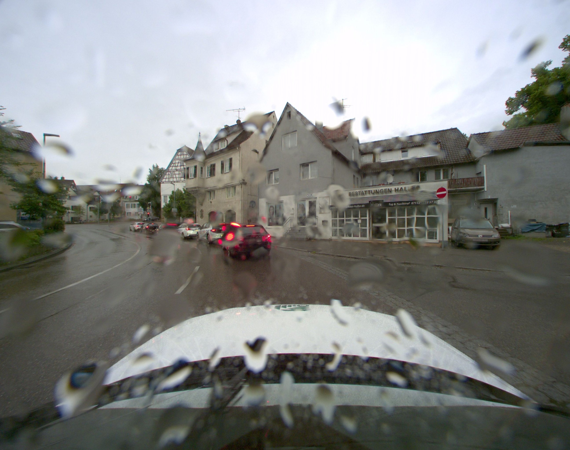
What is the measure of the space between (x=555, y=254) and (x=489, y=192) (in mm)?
11246

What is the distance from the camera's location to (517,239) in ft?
50.0

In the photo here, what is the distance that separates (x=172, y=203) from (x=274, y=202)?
3123 centimetres

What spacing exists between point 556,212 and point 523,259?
13.9m

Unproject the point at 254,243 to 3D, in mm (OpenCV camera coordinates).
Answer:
(-1381, 790, 8588)

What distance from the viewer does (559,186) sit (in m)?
16.6

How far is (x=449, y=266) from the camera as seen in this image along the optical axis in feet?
24.2

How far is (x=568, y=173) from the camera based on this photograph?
16.3 metres

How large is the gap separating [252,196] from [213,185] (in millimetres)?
5371

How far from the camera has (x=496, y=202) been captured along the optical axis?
1913 cm

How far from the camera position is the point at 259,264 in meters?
8.41

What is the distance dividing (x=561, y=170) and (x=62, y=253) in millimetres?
34477

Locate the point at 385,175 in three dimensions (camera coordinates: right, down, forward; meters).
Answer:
(10.61, -5.22, 23.45)

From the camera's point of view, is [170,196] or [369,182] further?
[170,196]

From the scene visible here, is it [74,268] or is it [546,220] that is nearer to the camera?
[74,268]

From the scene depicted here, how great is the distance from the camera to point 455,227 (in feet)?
42.6

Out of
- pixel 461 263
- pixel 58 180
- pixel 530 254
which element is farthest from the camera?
pixel 58 180

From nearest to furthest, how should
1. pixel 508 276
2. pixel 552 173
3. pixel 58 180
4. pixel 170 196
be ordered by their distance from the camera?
pixel 508 276, pixel 58 180, pixel 552 173, pixel 170 196

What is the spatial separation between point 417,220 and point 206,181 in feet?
75.5

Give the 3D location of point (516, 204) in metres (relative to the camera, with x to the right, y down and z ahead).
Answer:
(18.92, -1.60, 17.78)

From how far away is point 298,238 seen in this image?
52.1 feet

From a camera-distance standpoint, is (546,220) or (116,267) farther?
(546,220)

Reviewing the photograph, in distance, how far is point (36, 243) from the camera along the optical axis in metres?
10.7
